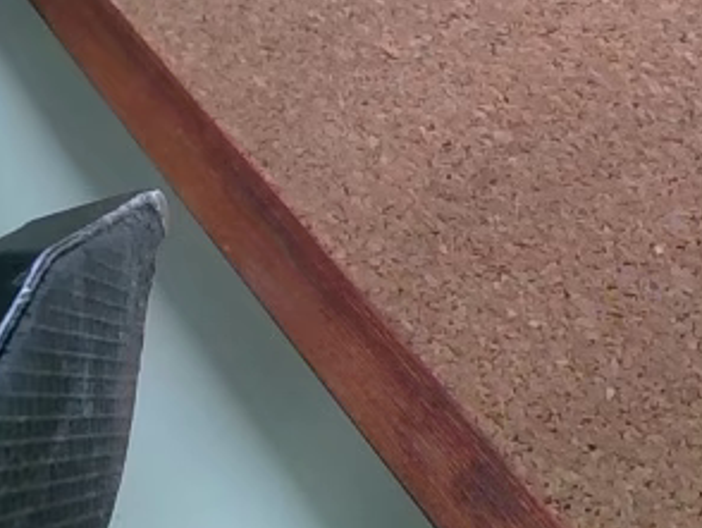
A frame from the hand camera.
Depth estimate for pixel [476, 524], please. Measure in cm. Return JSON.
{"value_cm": 17.1}
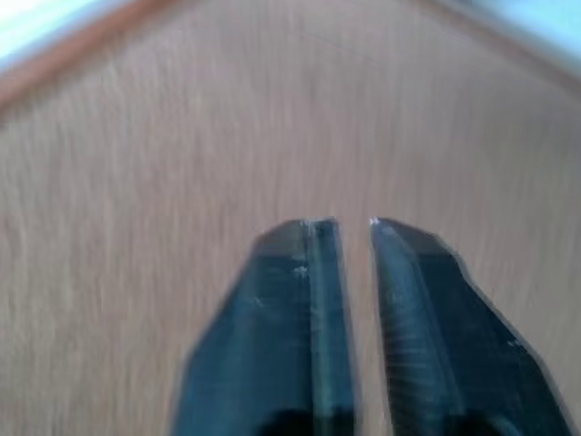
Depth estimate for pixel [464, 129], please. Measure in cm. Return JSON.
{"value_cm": 24.7}
